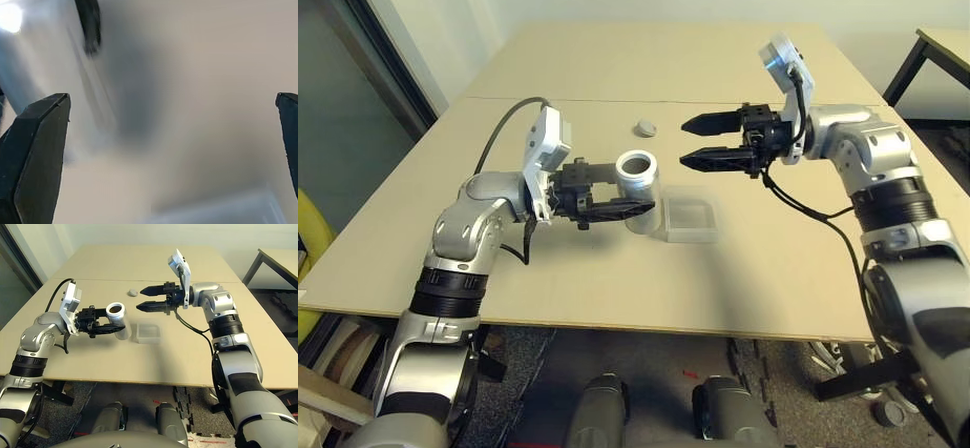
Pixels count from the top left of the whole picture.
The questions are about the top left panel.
Prompt: Please verify whether the lens is less than 0.09 m from the bottle at (20, 22). (Y/N)
Response: N

Prompt: How far away from the viewer does the spot at (114, 139) sit (m)? Tell me briefly.
Response: Somewhere near 0.355 m.

Prompt: Please compare the spot at (227, 221) and the spot at (206, 41) and say which is nearer to the camera. Answer in a sentence.
Response: It looks like the spot at (227, 221) is nearer.

Prompt: Please tell me the depth of the spot at (105, 156) as seen from the camera. In m, please. Tell me briefly.
Response: Estimated at 0.343 m.

Prompt: How far from the bottle at (20, 22) is the spot at (227, 221) (m)? Tell me briefly.
Response: Roughly 0.218 m in a straight line.

Prompt: If I'm looking through this camera, how far away is the spot at (196, 31) (m)? Answer in a sentence.
Response: The camera is 0.455 m from the spot at (196, 31).

